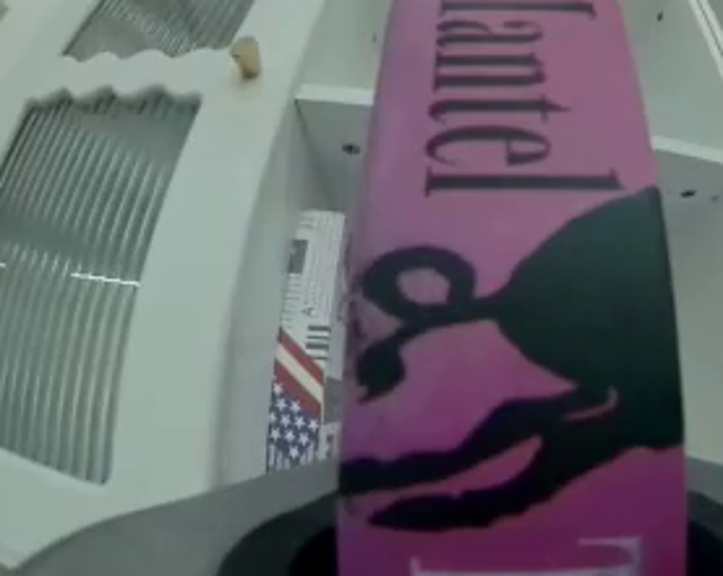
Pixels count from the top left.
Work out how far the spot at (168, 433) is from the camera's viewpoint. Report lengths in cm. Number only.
20.3
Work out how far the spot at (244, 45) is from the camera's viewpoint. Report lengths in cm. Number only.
24.0
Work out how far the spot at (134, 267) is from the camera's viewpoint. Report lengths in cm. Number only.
23.5
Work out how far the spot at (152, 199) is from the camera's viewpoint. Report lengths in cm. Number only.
24.5
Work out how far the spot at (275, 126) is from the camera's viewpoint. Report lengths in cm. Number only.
24.8
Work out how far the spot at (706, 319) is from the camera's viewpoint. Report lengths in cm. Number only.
28.6
